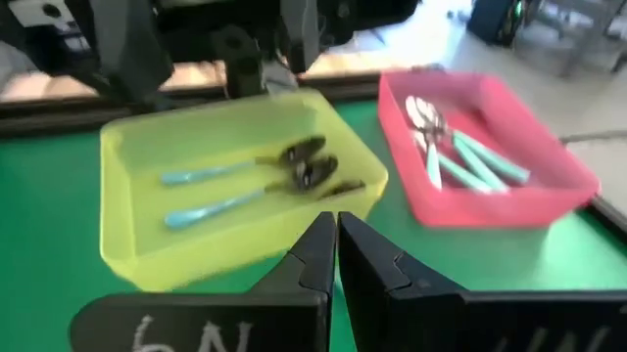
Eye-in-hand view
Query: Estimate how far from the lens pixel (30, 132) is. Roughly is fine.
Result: 0.4 m
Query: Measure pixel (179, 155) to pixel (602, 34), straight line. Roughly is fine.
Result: 3.4 m
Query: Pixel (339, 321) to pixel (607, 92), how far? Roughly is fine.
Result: 3.3 m
